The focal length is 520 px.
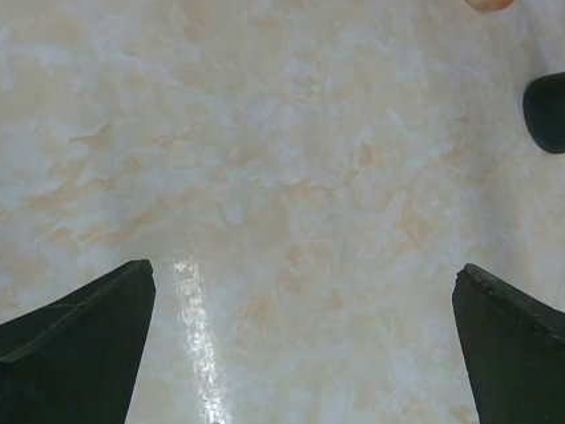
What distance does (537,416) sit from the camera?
0.094 meters

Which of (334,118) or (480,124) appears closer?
(334,118)

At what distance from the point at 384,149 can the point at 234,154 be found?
144 millimetres

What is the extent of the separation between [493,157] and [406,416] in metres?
0.270

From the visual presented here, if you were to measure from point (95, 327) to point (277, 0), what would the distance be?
35.6 cm

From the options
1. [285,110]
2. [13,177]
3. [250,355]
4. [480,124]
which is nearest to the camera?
[13,177]

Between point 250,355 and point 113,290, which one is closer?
point 113,290

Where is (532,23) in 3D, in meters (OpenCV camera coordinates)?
(0.294, -0.222, 0.599)

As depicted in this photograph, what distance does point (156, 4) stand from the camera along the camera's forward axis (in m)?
0.354

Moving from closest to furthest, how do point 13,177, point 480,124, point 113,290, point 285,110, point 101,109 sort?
point 113,290 < point 13,177 < point 101,109 < point 285,110 < point 480,124

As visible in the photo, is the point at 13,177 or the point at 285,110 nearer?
the point at 13,177

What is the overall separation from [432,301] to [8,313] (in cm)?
32.2

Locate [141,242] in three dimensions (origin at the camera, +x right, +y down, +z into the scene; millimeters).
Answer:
(-87, 19, 324)

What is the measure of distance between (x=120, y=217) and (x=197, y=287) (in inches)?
2.61

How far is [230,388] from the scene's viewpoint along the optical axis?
1.113 ft

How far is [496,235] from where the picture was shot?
1.650ft

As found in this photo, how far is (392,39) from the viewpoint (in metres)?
0.470

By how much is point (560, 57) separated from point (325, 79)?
0.372 m

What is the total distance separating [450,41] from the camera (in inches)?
20.16

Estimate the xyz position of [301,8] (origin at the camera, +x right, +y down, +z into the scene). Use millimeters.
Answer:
(15, -165, 419)

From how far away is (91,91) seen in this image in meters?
0.323

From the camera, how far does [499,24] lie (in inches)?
22.12

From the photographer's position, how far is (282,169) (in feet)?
1.266
